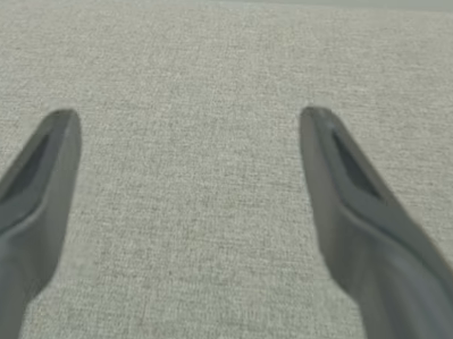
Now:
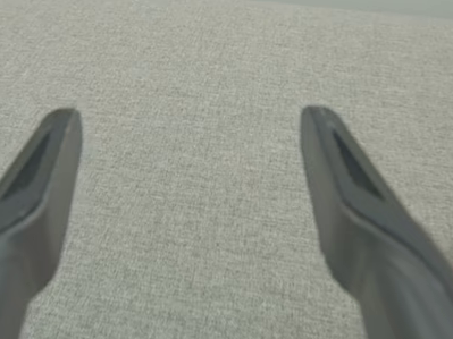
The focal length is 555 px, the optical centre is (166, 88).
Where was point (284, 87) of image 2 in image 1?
[239, 93]
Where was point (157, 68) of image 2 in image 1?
[105, 79]
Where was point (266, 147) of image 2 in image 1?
[221, 160]
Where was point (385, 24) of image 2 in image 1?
[343, 18]
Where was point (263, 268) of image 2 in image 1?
[221, 296]
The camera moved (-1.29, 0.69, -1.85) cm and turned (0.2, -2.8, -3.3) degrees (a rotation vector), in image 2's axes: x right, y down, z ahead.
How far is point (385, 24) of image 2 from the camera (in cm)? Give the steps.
Match in image 1: (343, 18)
Lens distortion: small
With the camera's turn undone = (343, 18) rotated by (-0.2, 2.8, 3.3) degrees = (377, 30)
Shift in x = 377 − 385 = -8 px, too small to triangulate
Estimated depth ≈ 39.6 cm
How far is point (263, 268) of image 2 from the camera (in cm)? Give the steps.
Match in image 1: (221, 296)
Lens distortion: small
With the camera's turn undone = (221, 296) rotated by (-0.2, 2.8, 3.3) degrees = (236, 303)
Shift in y = 303 − 268 = 35 px
Pixels from centre = 303 − 88 = 215 px
Depth = (focal length × move down − pixels from centre × move ahead) / shift = (555 × 0.69 − 215 × (-1.85)) / 35 = (382.95 − (-397.75)) / 35 = 780.7 / 35 = 22.3 cm
